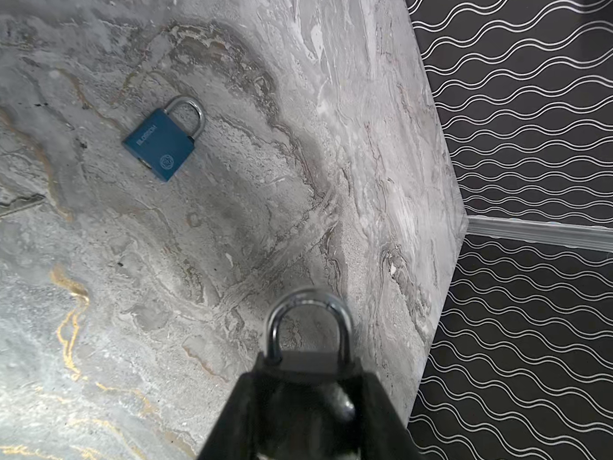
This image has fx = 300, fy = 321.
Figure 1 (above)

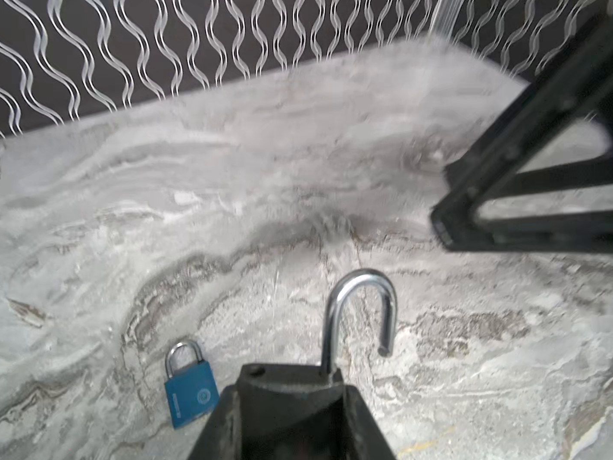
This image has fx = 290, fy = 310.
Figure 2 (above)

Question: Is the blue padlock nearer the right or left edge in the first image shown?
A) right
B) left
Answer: B

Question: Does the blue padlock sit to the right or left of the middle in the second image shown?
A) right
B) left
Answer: B

